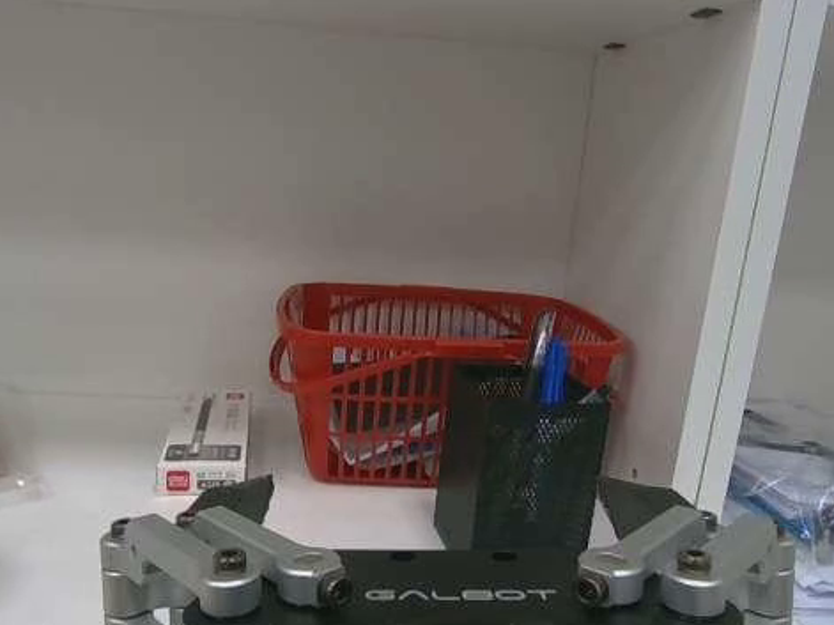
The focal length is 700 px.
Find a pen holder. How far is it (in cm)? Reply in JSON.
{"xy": [519, 471], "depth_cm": 37.6}
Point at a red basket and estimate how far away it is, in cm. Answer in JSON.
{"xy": [372, 351], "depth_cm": 45.8}
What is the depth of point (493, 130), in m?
0.603
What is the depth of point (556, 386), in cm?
42.6
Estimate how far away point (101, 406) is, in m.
0.600
